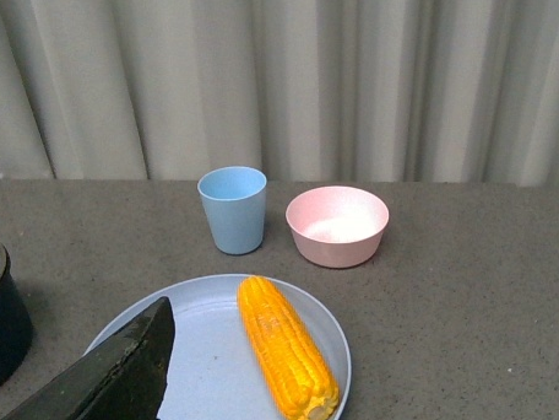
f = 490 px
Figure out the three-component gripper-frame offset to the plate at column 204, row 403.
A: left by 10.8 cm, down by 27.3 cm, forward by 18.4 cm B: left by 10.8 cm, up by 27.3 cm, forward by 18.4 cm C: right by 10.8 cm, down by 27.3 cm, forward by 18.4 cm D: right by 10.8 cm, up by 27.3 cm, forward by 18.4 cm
A
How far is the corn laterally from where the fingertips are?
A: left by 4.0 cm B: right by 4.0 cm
A
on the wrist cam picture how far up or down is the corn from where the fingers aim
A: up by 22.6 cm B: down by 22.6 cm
B
